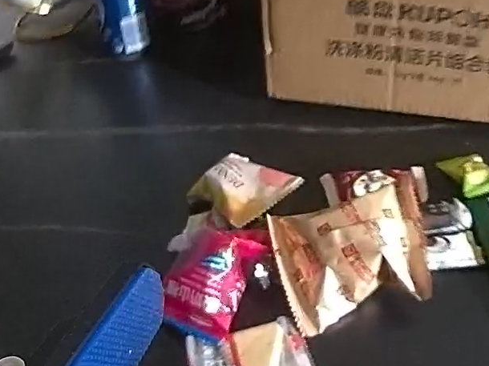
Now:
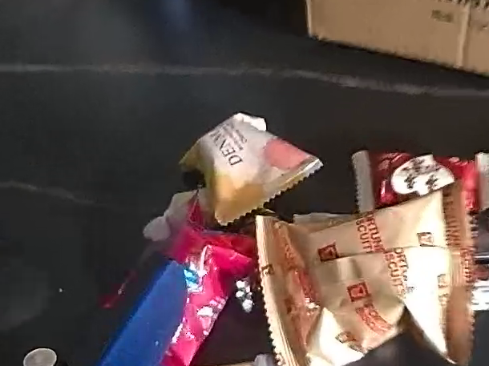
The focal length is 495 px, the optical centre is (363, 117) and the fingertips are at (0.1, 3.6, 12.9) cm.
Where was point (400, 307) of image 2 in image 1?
[379, 257]
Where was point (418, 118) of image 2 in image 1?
[363, 150]
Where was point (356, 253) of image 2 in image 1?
[344, 225]
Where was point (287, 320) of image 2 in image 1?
[297, 287]
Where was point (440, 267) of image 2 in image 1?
[400, 232]
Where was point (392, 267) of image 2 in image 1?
[370, 231]
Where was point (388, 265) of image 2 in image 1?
[367, 230]
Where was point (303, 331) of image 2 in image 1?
[310, 291]
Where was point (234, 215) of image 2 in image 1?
[244, 221]
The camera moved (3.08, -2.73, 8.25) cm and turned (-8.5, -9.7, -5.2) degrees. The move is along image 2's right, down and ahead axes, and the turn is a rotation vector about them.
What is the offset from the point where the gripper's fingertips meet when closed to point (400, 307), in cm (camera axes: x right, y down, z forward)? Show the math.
Same point in image 1: (379, 257)
Lens distortion: large, but it has little effect on this depth
Without the rotation = (379, 257) rotated by (8.5, 9.7, 5.2) degrees = (453, 187)
Shift in y = 187 − 307 = -120 px
Pixels from centre = 187 − 117 = 70 px
Depth = (focal length × move down − pixels from centre × move ahead) ÷ shift = (495 × (-2.73) − 70 × 8.25) ÷ (-120) = (-1351.35 − 577.5) ÷ (-120) = -1928.85 ÷ (-120) = 16.1 cm
Right of the camera ≈ 1.3 cm
Down from the camera ≈ 6.5 cm
From the fingertips = (right, down, depth) − fingertips = (1.3, 6.5, 16.1) − (0.1, 3.6, 12.9) = (1.2, 2.9, 3.2) cm
Is that point where the fingertips would close? no
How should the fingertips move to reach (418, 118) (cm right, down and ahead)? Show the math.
Same point in image 1: (363, 150)
Lens distortion: small
Without the rotation = (363, 150) rotated by (8.5, 9.7, 5.2) degrees = (448, 80)
Shift in y = 80 − 118 = -38 px
Pixels from centre = 80 − 117 = -37 px
Depth = (focal length × move down − pixels from centre × move ahead) ÷ shift = (495 × (-2.73) − (-37) × 8.25) ÷ (-38) = (-1351.35 − (-305.25)) ÷ (-38) = -1046.1 ÷ (-38) = 27.5 cm
Right of the camera = (x − centre x) × depth ÷ focal length = (418 − 363) × 27.5 ÷ 495 = 3.1 cm
Down from the camera = (y − centre y) × depth ÷ focal length = (118 − 117) × 27.5 ÷ 495 = 0.1 cm
From the fingertips = (right, down, depth) − fingertips = (3.1, 0.1, 27.5) − (0.1, 3.6, 12.9) = (3.0, -3.5, 14.6) cm
Is that point where the fingertips would close? no
